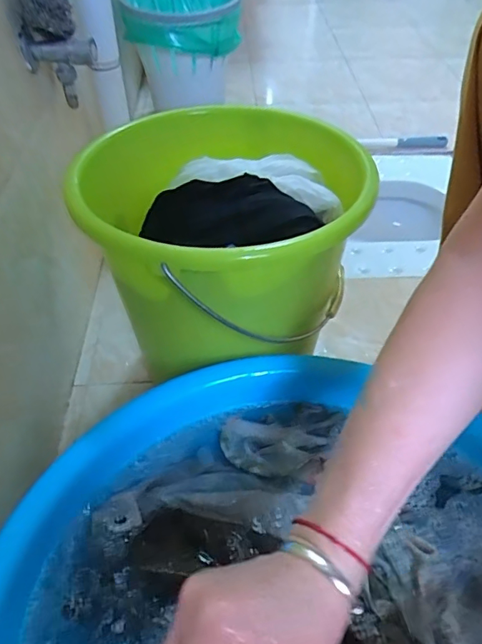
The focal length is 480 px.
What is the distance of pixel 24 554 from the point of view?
383 millimetres

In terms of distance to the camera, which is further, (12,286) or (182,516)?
(12,286)

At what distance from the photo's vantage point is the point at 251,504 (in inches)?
17.26

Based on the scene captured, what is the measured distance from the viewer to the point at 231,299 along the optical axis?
0.45m

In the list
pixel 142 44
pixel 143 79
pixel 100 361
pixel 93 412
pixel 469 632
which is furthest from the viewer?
pixel 143 79

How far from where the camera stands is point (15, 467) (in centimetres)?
50.0

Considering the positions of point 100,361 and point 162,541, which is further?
point 100,361

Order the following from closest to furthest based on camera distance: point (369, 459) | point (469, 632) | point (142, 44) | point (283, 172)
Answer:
point (369, 459) → point (469, 632) → point (283, 172) → point (142, 44)

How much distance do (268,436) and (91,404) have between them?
29.3cm

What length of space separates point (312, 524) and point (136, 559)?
0.20m

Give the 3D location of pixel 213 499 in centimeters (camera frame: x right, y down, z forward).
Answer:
(-2.5, 16.1, 44.0)

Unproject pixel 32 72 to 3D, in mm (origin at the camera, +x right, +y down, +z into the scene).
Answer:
(-246, -294, 570)

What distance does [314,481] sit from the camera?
451mm

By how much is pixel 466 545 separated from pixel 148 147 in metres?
0.52

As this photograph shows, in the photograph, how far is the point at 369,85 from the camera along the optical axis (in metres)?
1.40

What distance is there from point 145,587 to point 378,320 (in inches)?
20.78

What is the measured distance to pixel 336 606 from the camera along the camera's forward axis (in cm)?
25.5

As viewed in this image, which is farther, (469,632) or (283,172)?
(283,172)

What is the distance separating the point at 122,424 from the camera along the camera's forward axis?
456 millimetres

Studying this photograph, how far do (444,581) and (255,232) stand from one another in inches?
13.21

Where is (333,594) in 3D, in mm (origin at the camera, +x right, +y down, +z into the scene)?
(49, 144, 256)

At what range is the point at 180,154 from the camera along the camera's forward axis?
60.1 cm

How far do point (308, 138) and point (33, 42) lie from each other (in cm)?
32.6
